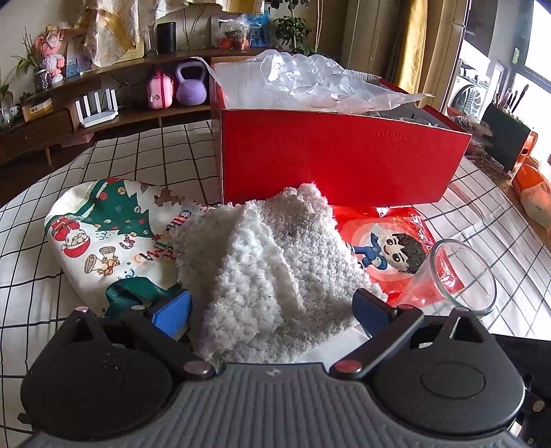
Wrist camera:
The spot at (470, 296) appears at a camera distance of 17.7 centimeters.
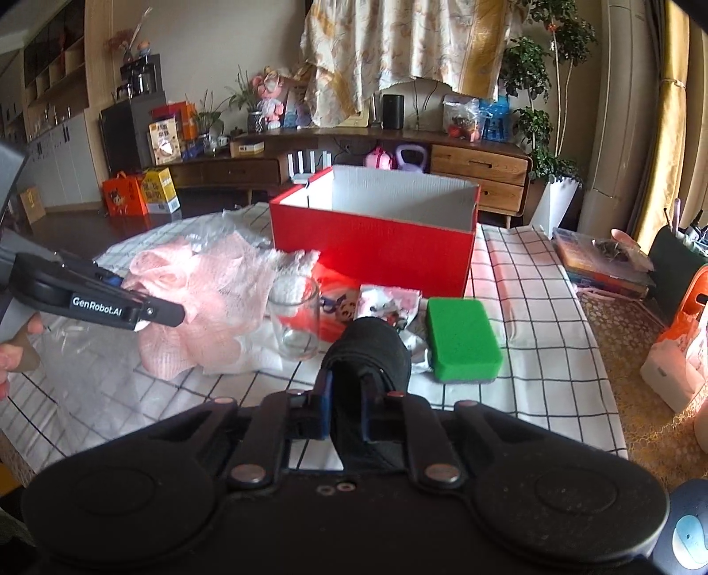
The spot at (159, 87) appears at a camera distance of 182.7 centimeters.
